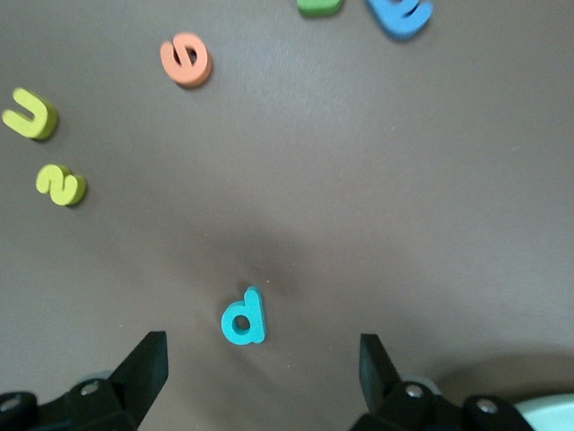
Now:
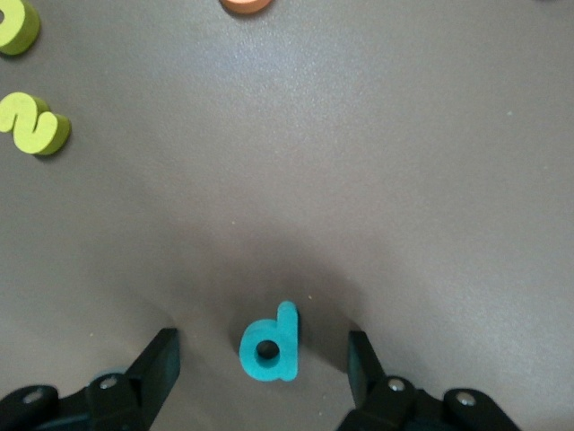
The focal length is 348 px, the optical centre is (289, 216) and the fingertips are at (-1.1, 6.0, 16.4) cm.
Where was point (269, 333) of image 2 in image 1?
[240, 311]
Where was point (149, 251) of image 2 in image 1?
[151, 262]
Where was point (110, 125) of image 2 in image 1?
[112, 176]
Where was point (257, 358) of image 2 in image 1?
[235, 329]
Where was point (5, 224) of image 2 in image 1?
[53, 255]
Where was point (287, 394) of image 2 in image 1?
[259, 352]
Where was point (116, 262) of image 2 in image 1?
[129, 272]
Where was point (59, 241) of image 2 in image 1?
[89, 263]
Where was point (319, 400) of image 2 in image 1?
[285, 355]
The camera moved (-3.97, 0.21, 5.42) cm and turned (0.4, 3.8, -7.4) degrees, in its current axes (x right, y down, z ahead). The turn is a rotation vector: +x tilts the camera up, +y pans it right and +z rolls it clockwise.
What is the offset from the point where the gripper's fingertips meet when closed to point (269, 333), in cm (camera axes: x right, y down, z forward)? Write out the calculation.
Same point in image 1: (240, 311)
Lens distortion: small
Without the rotation = (240, 311) rotated by (-0.4, -3.8, 7.4) degrees = (204, 306)
Parallax in x = 204 − 269 = -65 px
Pixels from centre = 204 − 289 = -85 px
Depth = (focal length × move right − pixels from centre × move ahead) ÷ parallax = (348 × (-3.97) − (-85) × 5.42) ÷ (-65) = (-1381.56 − (-460.7)) ÷ (-65) = -920.86 ÷ (-65) = 14.2 cm
Right of the camera = (x − centre x) × depth ÷ focal length = (269 − 289) × 14.2 ÷ 348 = -0.8 cm
Down from the camera = (y − centre y) × depth ÷ focal length = (333 − 216) × 14.2 ÷ 348 = 4.8 cm
From the fingertips = (right, down, depth) − fingertips = (-0.8, 4.8, 14.2) − (-1.1, 6.0, 16.4) = (0.3, -1.2, -2.2) cm
Between the fingers? maybe
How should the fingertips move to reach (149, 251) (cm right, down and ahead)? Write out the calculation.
Same point in image 1: (151, 262)
Lens distortion: small
Without the rotation = (151, 262) rotated by (-0.4, -3.8, 7.4) degrees = (118, 246)
Parallax in x = 118 − 149 = -31 px
Pixels from centre = 118 − 289 = -171 px
Depth = (focal length × move right − pixels from centre × move ahead) ÷ parallax = (348 × (-3.97) − (-171) × 5.42) ÷ (-31) = (-1381.56 − (-926.82)) ÷ (-31) = -454.74 ÷ (-31) = 14.7 cm
Right of the camera = (x − centre x) × depth ÷ focal length = (149 − 289) × 14.7 ÷ 348 = -5.9 cm
Down from the camera = (y − centre y) × depth ÷ focal length = (251 − 216) × 14.7 ÷ 348 = 1.5 cm
From the fingertips = (right, down, depth) − fingertips = (-5.9, 1.5, 14.7) − (-1.1, 6.0, 16.4) = (-4.8, -4.5, -1.7) cm
Between the fingers? no
